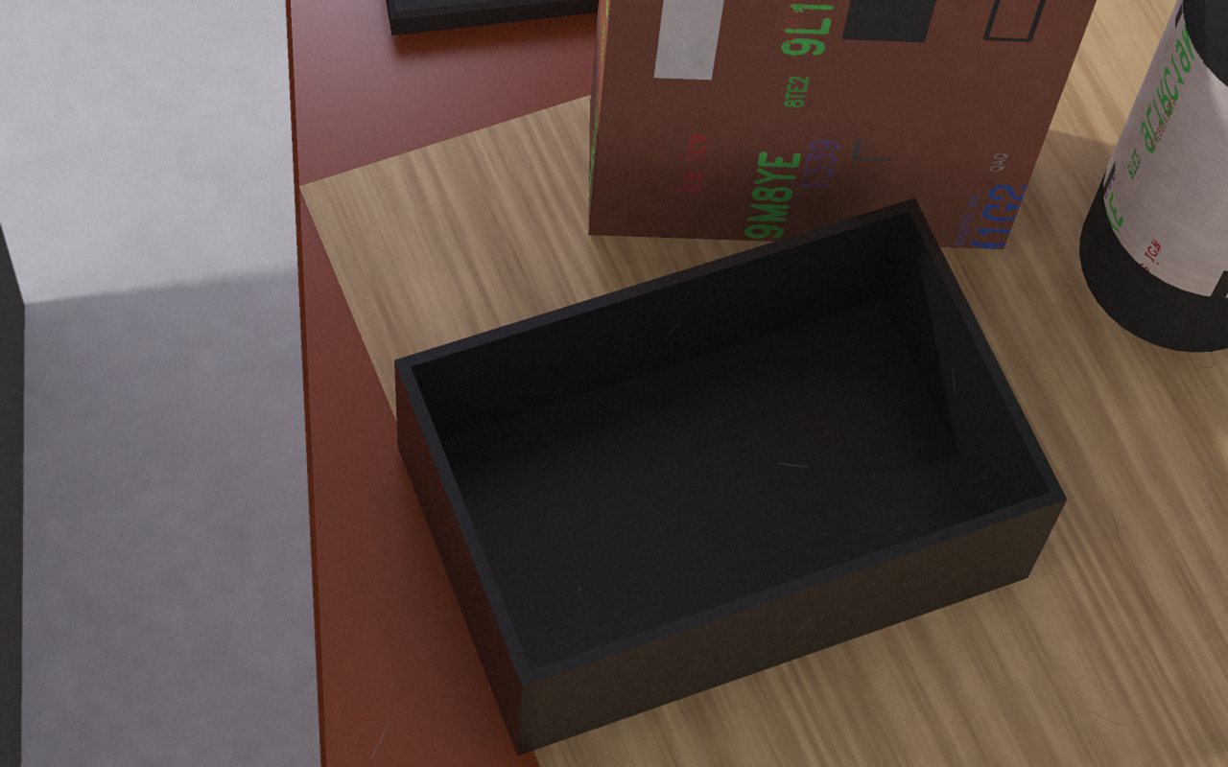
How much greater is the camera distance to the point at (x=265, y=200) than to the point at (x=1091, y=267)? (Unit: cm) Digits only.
103.5

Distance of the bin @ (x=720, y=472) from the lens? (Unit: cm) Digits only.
89.6

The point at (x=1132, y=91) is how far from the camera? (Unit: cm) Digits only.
98.1

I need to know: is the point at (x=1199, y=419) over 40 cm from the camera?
yes

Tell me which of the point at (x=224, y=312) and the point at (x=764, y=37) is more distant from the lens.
point at (x=224, y=312)

